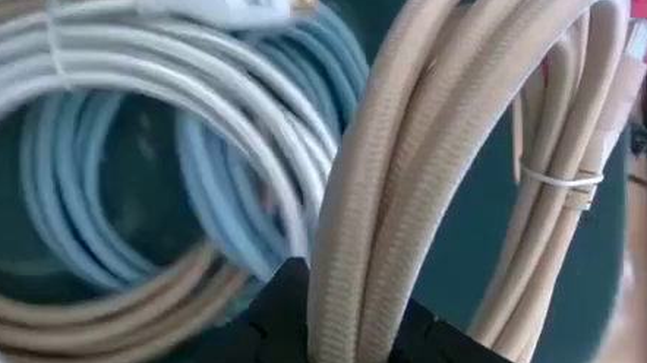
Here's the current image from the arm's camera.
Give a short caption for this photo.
Coiled cables on a dark green surface
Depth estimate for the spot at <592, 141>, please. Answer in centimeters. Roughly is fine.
12 cm.
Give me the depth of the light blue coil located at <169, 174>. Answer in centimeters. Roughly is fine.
19 cm.
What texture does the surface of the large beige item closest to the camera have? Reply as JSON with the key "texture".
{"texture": "braided"}
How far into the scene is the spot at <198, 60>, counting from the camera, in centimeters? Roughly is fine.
13 cm.
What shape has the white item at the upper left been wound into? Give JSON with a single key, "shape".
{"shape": "round coil"}
